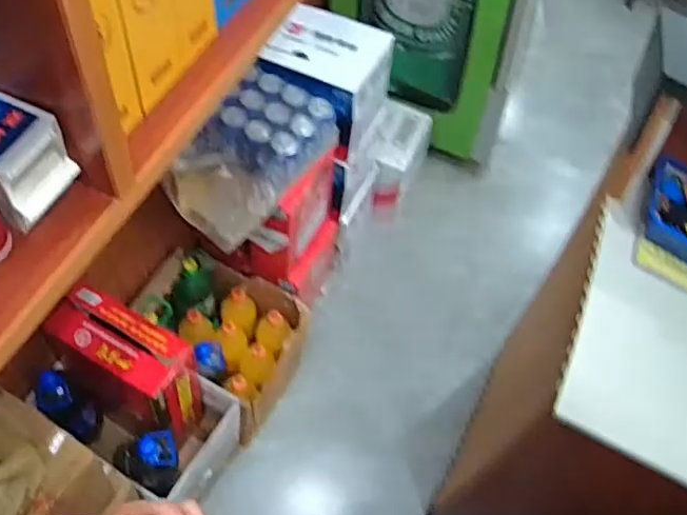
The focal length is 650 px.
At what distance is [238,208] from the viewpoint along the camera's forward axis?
1.249 m

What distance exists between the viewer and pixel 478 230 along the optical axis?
2.012m

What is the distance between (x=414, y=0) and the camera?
1778 millimetres

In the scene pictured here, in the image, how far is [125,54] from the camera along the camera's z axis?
27.72 inches

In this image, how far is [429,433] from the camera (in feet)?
5.603

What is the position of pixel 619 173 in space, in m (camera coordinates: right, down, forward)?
(0.520, -0.135, 1.108)

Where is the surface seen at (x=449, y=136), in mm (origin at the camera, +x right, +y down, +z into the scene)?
(354, -365, 2046)

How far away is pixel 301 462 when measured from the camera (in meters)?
1.750

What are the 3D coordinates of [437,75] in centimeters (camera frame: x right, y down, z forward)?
(30.4, -51.9, 188.6)

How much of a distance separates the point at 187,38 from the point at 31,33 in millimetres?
302

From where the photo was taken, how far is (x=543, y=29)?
9.538ft

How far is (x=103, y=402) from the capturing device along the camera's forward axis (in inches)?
51.84

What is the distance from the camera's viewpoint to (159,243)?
61.53 inches
